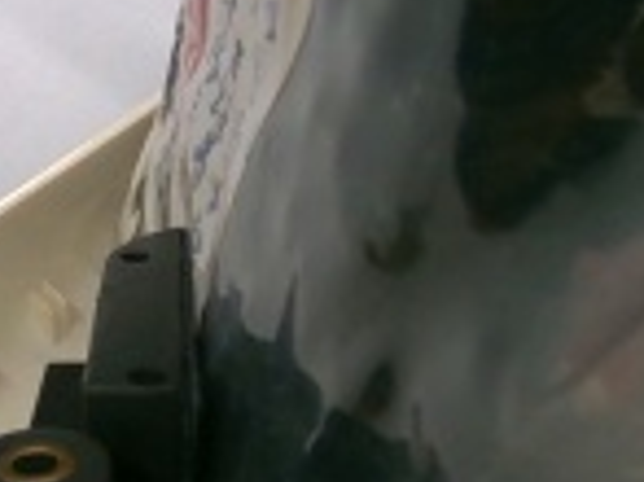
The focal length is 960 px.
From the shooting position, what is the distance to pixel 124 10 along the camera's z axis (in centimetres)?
29.6

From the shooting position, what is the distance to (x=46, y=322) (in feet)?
0.734

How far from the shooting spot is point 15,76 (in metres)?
0.266

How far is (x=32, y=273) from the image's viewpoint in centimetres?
21.0

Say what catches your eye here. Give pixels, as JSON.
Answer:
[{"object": "bag", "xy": [624, 159]}]

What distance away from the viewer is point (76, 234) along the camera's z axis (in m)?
0.215

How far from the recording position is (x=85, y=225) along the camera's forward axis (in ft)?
0.713

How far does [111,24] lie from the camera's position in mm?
291

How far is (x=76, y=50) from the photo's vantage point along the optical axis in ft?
0.918
